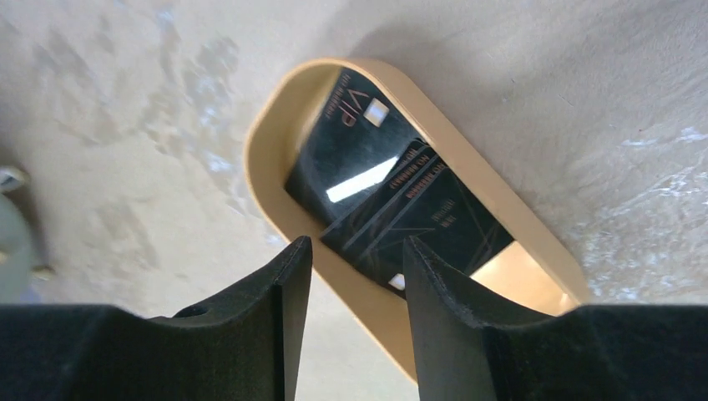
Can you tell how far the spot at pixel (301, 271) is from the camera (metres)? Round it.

The spot at pixel (301, 271) appears at a camera distance of 0.12 metres.

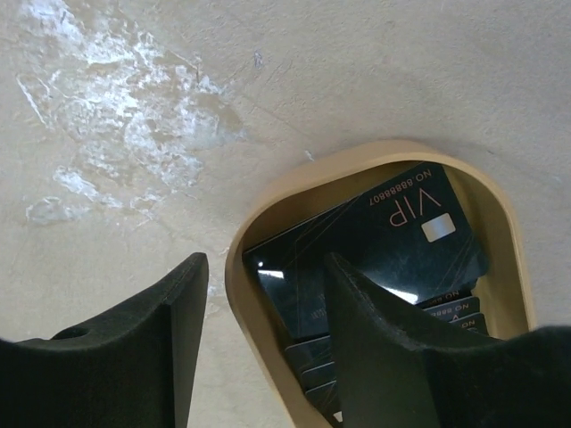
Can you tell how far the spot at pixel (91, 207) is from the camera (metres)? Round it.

The spot at pixel (91, 207) appears at a camera distance of 0.18 metres.

